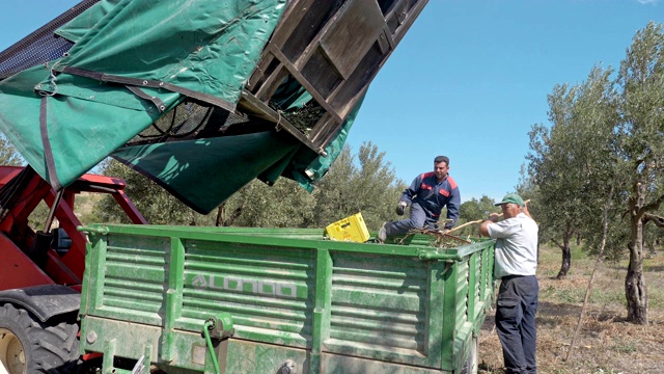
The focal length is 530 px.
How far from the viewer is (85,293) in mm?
3662

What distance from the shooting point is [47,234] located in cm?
477

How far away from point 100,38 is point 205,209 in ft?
7.96

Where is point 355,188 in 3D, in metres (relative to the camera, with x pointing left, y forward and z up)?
(-1.02, 22.92, -0.07)

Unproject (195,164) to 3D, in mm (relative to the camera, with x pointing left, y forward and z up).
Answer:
(1528, 5879, 250)

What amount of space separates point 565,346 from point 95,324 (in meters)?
7.36

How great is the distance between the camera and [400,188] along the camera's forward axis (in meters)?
28.6

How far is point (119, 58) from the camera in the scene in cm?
391

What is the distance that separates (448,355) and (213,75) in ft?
8.18

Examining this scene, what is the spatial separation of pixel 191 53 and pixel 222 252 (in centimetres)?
156

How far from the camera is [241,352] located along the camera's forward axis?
3.25 metres

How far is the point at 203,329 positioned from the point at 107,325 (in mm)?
888

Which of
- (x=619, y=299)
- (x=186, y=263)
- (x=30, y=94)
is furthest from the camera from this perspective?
(x=619, y=299)

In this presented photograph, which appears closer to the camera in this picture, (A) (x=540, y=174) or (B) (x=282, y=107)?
(B) (x=282, y=107)

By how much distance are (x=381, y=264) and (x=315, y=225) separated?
1724 cm

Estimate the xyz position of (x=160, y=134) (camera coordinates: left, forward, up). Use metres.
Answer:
(2.04, 6.23, 0.62)

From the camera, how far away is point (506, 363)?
5.25 meters

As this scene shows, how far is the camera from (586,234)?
1172 centimetres

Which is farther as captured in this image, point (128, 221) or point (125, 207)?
point (128, 221)

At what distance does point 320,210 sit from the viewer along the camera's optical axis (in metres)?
21.3

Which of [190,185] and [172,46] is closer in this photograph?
[172,46]

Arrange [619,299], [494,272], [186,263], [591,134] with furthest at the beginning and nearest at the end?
[619,299], [591,134], [494,272], [186,263]

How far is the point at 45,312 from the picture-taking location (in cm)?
392
